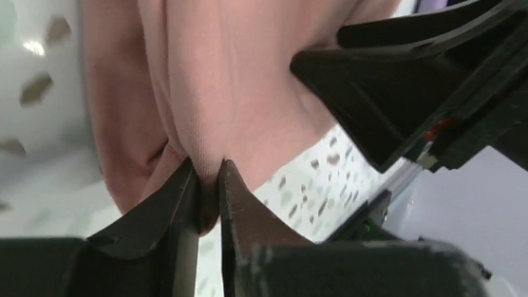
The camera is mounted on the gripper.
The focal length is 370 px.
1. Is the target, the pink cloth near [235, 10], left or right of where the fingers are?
For the pink cloth near [235, 10], it's right.
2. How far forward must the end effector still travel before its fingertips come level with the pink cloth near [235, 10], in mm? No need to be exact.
That'd be 70 millimetres.
